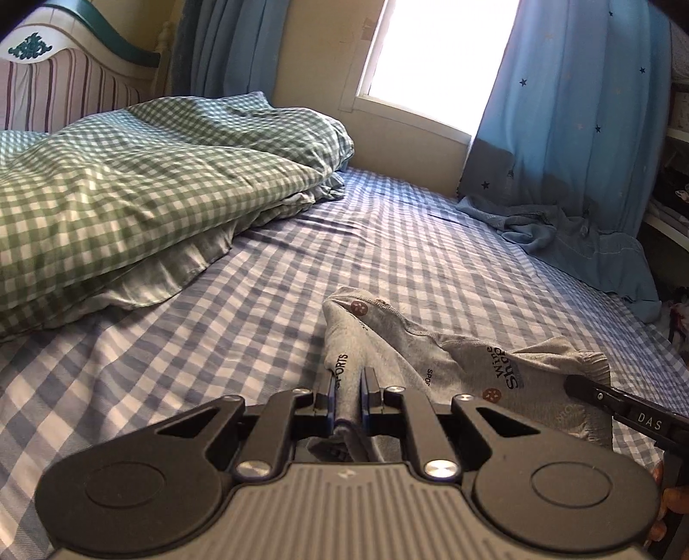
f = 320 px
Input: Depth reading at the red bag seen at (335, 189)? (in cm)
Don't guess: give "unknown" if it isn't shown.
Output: unknown
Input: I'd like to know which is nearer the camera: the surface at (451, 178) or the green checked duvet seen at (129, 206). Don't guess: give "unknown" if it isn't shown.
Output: green checked duvet seen at (129, 206)
